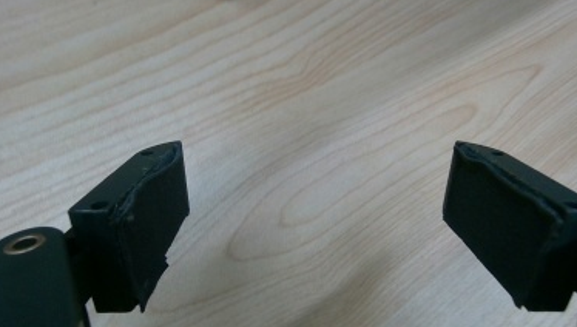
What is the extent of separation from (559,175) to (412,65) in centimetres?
7.9

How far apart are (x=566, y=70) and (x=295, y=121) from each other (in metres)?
0.143

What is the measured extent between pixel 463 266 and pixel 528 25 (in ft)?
0.480

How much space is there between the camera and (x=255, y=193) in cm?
12.9

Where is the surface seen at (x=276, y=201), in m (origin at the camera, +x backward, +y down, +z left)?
(-0.128, 0.014, 0.004)

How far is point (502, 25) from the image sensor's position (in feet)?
0.592

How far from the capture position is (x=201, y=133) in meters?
0.140

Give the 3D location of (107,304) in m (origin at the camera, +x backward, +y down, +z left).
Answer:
(-0.074, 0.031, 0.040)

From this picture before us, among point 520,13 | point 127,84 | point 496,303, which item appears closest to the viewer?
point 496,303

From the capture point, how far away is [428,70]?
0.163 metres

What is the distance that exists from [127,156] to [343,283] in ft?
0.314

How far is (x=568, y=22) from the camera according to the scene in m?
0.185

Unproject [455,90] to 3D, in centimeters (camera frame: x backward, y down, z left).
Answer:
(-15.7, -3.5, -7.9)

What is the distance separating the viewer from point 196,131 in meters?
0.140

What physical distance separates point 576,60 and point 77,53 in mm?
247

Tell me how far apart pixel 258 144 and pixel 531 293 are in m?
0.101

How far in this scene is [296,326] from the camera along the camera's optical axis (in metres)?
0.108

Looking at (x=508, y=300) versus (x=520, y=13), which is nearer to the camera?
(x=508, y=300)

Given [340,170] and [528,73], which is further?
[528,73]

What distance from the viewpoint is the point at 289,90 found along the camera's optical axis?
0.500ft

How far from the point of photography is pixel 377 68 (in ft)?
0.529

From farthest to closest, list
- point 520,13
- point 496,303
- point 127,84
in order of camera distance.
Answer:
point 520,13 → point 127,84 → point 496,303

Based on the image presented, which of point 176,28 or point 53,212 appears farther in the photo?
point 176,28
